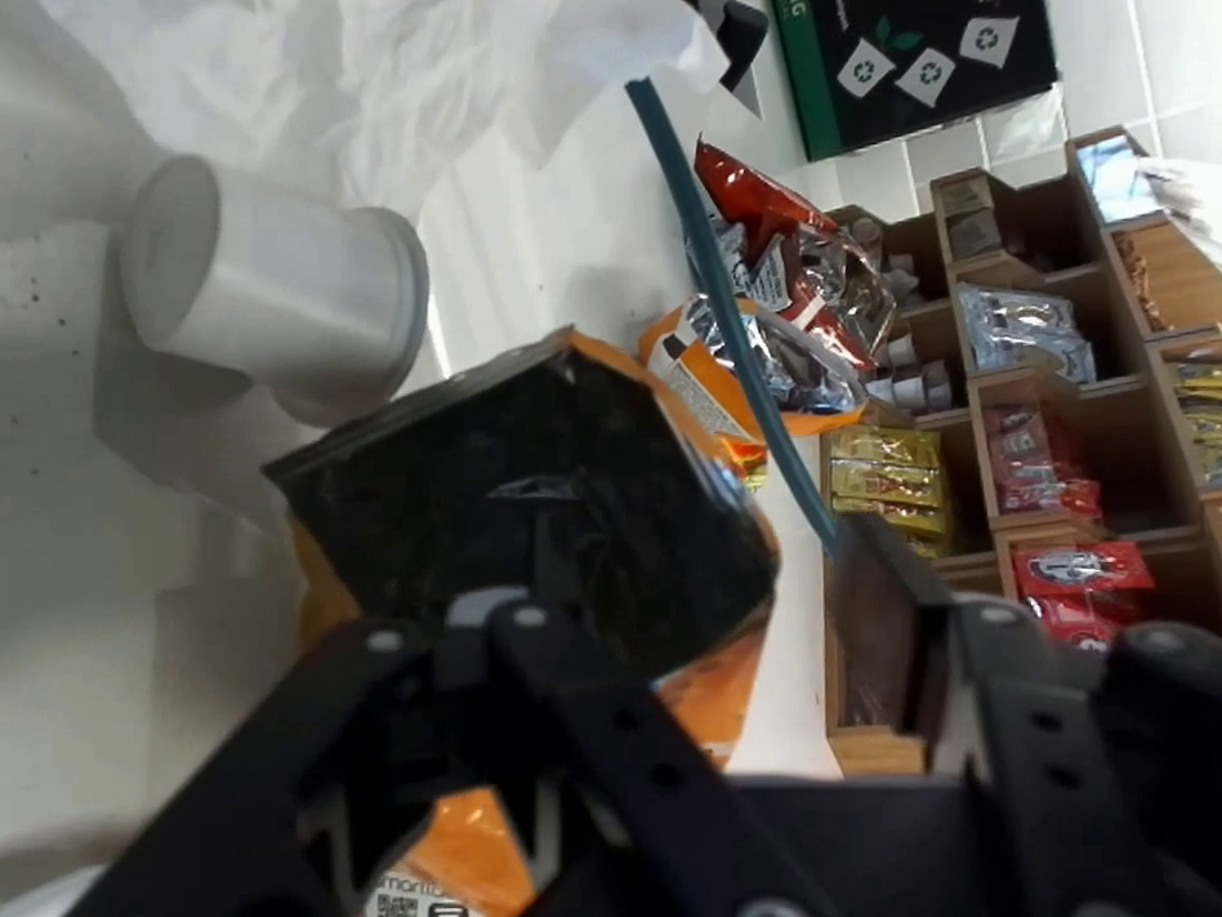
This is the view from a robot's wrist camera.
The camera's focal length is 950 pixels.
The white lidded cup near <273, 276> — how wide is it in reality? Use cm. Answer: roughly 3.5 cm
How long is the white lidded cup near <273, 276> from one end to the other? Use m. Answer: roughly 0.059 m
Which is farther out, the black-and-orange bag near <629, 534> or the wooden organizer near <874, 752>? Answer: the wooden organizer
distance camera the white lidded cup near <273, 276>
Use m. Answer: roughly 0.170 m
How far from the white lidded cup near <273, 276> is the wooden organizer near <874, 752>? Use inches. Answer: roughly 24.3 in
